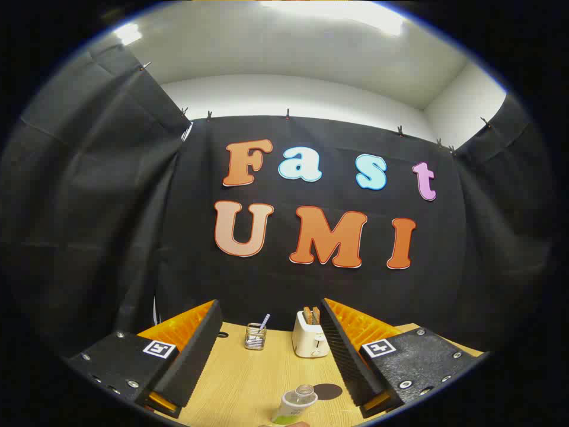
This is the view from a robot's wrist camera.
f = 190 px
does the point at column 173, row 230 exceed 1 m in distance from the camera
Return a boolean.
False
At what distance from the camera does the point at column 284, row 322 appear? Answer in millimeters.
Approx. 721 mm.
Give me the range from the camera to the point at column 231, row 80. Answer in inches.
Approx. 65.4 in.
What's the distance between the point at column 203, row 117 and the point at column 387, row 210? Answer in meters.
Approx. 1.347 m.
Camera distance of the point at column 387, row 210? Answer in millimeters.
Approx. 849 mm.
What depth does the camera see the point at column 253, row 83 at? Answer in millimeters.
Approx. 1645 mm.
